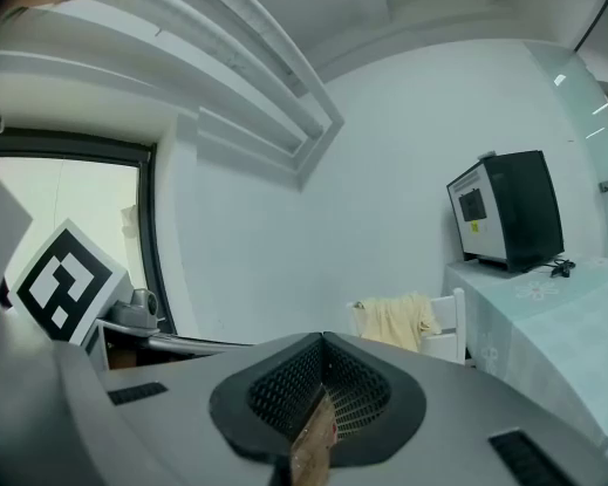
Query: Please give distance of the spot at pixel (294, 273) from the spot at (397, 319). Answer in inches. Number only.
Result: 32.6
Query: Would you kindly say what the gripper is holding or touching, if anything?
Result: It seems to be holding or touching a brownish object between its dark, textured fingers.
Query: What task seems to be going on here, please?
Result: Unclear; possibly handling a small brown item
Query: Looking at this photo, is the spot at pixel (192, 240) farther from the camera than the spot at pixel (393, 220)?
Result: no
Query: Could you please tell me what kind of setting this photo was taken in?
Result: An indoor room with white walls
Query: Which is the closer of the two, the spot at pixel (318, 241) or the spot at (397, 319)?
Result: spot at (397, 319)
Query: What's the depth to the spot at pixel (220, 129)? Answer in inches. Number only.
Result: 38.2
